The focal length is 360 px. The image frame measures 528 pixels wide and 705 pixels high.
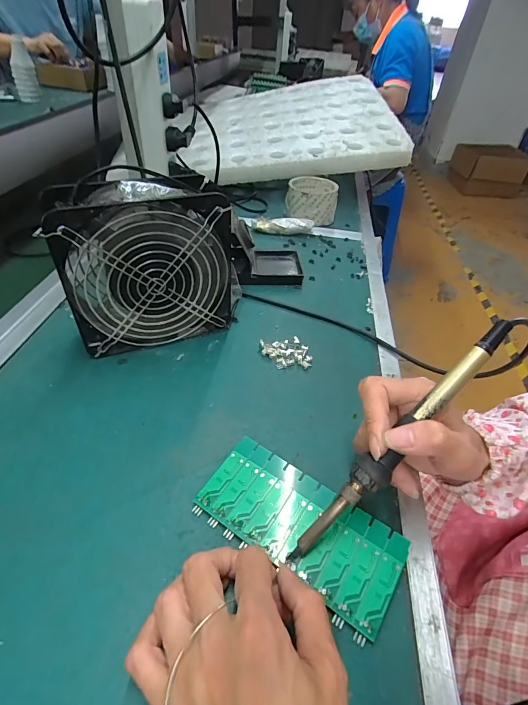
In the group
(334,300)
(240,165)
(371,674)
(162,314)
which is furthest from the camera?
(240,165)

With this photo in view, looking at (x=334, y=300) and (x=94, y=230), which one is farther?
(x=334, y=300)

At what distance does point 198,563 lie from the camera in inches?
7.95

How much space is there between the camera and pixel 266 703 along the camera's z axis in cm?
14.9

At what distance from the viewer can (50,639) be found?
0.673 ft

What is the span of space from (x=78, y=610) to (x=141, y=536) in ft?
0.164

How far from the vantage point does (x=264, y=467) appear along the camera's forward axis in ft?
0.912

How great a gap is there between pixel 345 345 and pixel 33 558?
324 mm

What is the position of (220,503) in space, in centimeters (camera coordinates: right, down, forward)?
(-3.1, 10.8, 26.1)

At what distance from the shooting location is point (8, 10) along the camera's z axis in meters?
1.454

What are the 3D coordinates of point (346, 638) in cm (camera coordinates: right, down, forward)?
(4.8, 16.7, 21.3)

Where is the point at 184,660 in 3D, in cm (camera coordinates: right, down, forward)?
(-3.7, 14.3, 17.0)

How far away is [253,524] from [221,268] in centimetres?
23.1

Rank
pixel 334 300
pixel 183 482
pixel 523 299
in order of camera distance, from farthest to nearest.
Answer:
pixel 523 299
pixel 334 300
pixel 183 482

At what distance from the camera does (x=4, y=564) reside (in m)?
0.230

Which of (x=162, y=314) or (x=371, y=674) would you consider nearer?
(x=371, y=674)

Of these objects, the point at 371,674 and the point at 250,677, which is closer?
the point at 250,677

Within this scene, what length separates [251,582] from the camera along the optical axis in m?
0.187

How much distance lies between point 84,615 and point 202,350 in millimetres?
235

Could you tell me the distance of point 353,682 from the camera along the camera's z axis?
20.0 centimetres

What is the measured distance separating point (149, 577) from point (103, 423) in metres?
0.129

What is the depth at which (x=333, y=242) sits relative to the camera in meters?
0.587

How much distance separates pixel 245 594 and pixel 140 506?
0.115 metres
